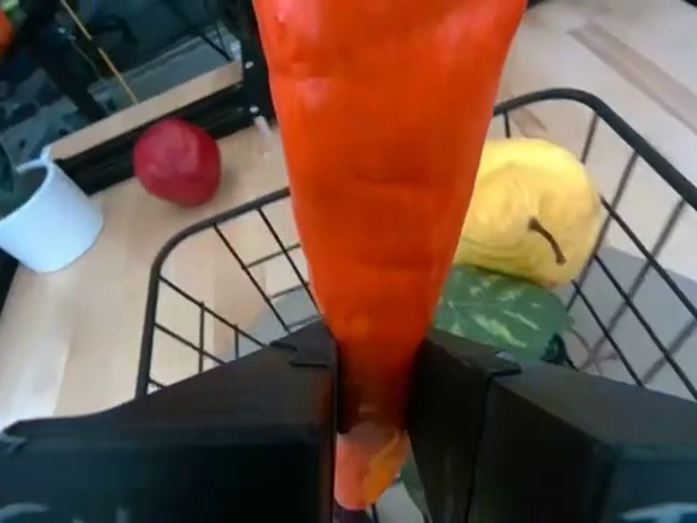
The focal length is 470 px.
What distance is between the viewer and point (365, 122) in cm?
6.4

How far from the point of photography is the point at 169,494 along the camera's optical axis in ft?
0.111

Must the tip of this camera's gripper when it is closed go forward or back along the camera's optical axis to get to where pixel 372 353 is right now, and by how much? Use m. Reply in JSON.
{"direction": "back", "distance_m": 0.023}

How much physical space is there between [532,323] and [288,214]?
0.290m

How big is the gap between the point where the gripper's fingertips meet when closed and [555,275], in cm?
10.5

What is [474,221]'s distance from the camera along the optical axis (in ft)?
0.590

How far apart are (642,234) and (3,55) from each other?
177.5 centimetres

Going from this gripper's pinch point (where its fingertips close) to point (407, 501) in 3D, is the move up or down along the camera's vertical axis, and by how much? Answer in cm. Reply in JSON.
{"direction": "down", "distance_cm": 9.1}

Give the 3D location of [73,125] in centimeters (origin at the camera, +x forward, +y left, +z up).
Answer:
(248.2, 148.6, 73.2)

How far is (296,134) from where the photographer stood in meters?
0.068

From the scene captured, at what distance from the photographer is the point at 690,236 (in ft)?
0.937

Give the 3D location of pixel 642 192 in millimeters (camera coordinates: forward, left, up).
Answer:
(322, -199, 47)

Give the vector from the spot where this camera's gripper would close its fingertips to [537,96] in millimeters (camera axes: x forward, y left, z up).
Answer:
(106, -79, 95)

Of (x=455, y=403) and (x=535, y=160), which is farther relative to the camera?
(x=535, y=160)

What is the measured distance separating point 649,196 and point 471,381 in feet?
1.037

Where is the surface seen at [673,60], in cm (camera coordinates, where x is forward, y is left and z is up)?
(39.0, -26.5, 16.5)

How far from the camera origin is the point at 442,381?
0.254ft

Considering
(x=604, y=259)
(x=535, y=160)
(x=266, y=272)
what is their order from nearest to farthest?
(x=535, y=160) < (x=604, y=259) < (x=266, y=272)

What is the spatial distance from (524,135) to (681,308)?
191mm

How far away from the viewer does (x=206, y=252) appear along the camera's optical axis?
43.0 cm

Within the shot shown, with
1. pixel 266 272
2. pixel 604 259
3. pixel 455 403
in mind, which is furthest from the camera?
pixel 266 272

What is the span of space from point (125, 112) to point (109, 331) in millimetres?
377

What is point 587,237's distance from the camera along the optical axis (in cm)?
18.1

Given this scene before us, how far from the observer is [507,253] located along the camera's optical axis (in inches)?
6.93

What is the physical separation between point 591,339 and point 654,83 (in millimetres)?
246

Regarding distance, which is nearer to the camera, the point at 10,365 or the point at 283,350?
the point at 283,350

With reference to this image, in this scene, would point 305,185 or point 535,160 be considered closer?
point 305,185
